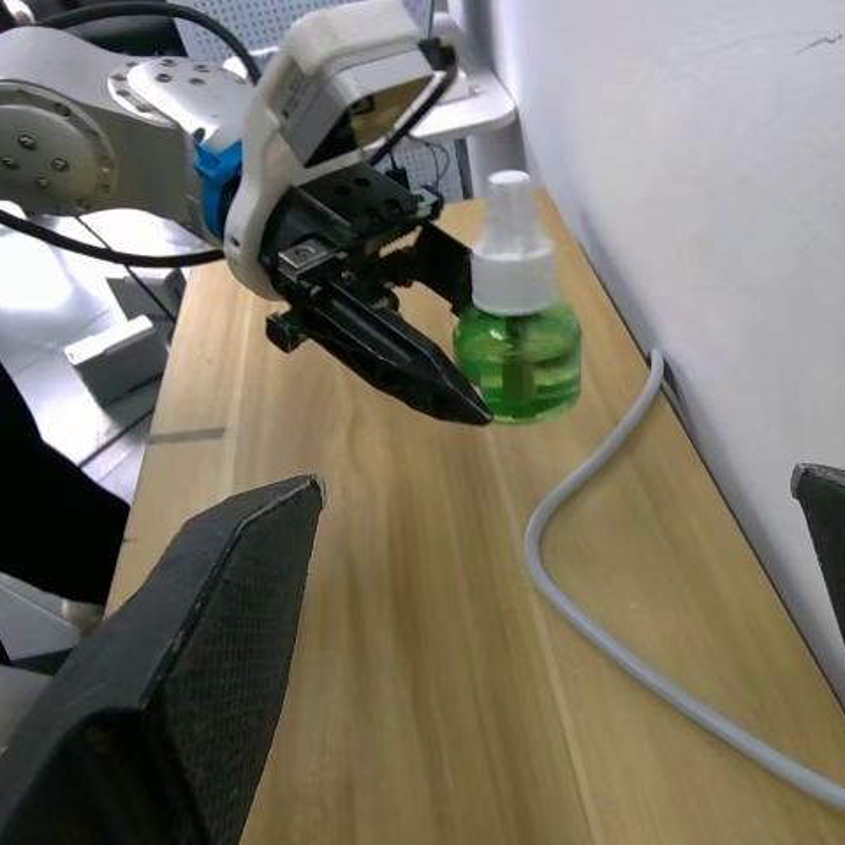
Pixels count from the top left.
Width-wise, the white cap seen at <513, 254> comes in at 2.4 cm.
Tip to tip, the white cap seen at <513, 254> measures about 4.3 cm.
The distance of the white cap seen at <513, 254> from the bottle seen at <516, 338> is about 2.7 cm.
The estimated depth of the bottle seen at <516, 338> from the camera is 22.4 cm.
